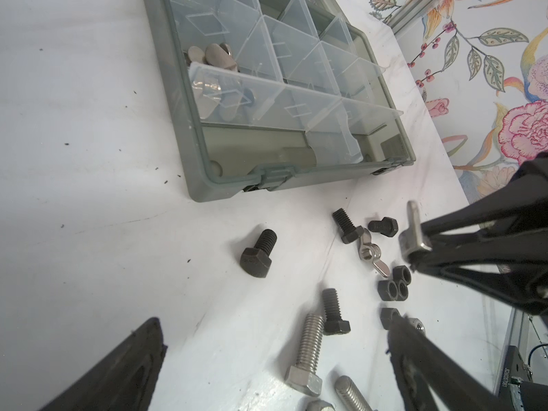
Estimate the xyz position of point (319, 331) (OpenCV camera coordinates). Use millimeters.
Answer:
(36, 93, 184)

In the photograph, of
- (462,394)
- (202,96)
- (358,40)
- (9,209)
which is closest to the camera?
(462,394)

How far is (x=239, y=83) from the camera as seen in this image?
0.513 feet

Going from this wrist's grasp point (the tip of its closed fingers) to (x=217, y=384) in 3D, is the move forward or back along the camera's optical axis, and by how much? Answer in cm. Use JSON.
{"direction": "forward", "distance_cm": 5.2}

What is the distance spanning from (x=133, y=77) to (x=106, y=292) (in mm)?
141

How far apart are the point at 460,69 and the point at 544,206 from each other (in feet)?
2.098

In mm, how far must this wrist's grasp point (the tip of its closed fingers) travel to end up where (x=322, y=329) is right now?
109

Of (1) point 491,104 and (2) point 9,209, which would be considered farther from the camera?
(1) point 491,104

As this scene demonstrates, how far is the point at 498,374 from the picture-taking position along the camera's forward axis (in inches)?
15.02

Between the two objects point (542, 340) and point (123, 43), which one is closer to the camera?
point (123, 43)

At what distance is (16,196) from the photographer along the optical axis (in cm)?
11.9

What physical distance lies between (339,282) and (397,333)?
0.483 ft

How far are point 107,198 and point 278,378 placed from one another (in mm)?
162

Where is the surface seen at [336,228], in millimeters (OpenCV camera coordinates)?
(69, 24, 253)

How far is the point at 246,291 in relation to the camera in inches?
6.87

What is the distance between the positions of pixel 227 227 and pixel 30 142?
0.398 ft

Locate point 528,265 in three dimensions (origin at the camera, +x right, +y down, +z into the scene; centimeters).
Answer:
(15.0, 3.3, 13.4)

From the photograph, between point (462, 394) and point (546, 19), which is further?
point (546, 19)

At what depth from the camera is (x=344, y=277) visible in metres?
0.239

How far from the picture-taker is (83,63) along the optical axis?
15.4 cm

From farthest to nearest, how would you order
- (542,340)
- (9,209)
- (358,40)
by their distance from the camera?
(542,340) → (358,40) → (9,209)

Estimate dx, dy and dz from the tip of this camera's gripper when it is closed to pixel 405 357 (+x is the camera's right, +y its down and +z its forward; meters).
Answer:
(0.047, 0.003, -0.011)

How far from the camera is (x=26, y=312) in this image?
11.1 centimetres

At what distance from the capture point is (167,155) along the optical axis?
0.169 metres

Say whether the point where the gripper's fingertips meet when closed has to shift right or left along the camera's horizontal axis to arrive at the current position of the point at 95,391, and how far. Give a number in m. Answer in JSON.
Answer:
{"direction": "left", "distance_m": 0.048}

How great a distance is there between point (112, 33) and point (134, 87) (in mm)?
43

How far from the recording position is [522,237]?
0.127 m
